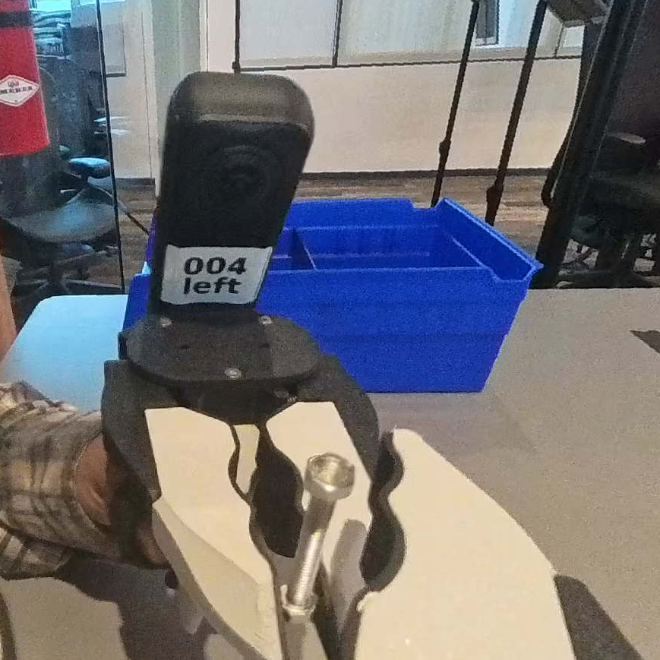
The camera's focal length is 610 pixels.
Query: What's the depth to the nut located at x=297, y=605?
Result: 5.6 inches
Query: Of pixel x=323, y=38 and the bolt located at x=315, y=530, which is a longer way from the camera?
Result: pixel x=323, y=38
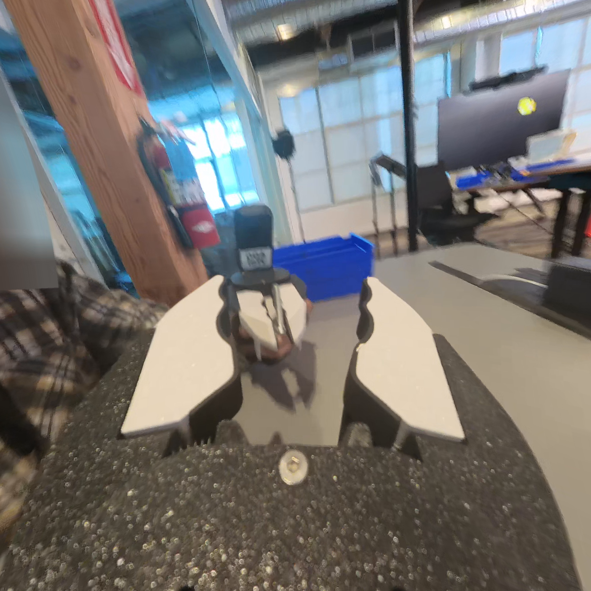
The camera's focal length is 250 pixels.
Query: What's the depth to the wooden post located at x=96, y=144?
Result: 25.6 inches
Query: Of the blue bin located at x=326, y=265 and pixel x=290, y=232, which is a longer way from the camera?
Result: pixel x=290, y=232
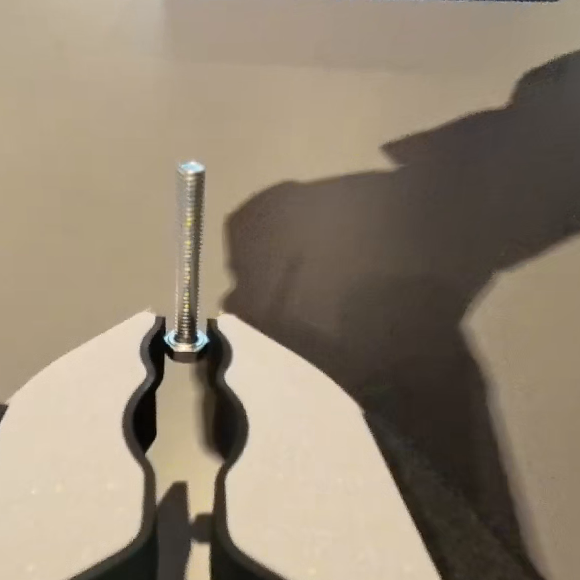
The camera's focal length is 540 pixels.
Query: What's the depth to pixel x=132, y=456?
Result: 3.1 inches
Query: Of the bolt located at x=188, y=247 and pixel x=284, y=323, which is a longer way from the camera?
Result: pixel x=284, y=323
